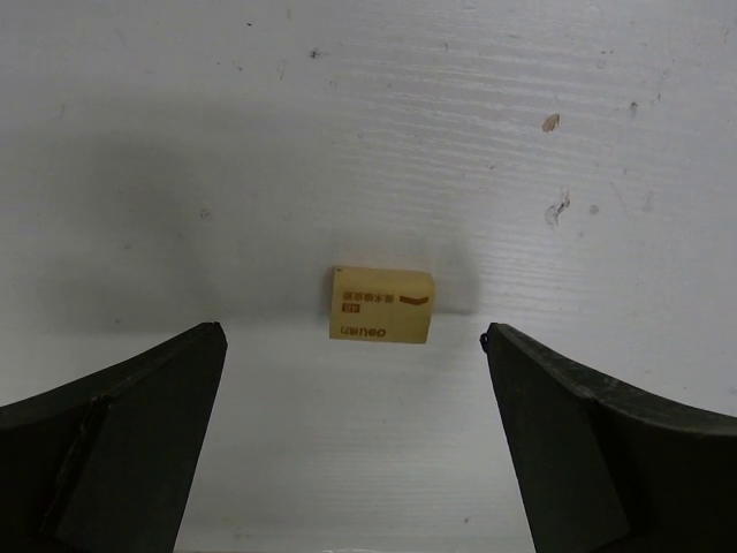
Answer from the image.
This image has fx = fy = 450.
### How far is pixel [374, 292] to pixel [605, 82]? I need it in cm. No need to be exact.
roughly 9 cm

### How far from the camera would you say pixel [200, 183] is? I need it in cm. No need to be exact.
roughly 13 cm

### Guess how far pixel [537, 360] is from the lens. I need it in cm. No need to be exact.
roughly 11 cm

